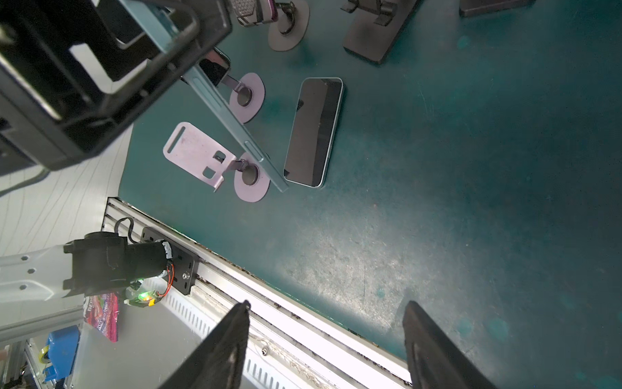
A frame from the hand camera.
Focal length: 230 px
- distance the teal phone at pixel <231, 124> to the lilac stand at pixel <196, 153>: 22.2 cm
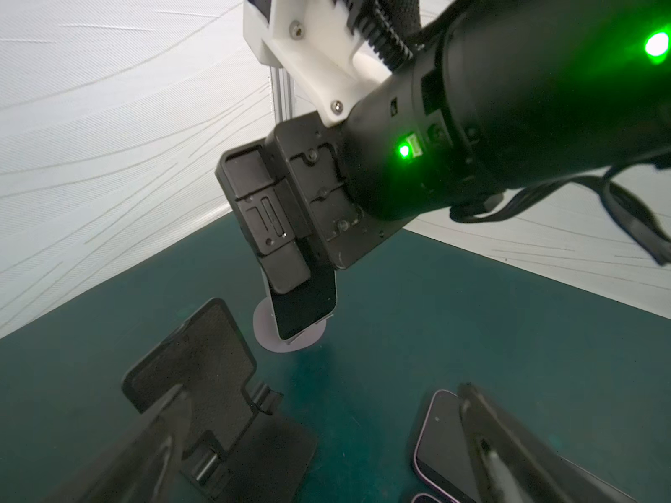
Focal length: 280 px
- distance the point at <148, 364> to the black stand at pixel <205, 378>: 3.7 cm
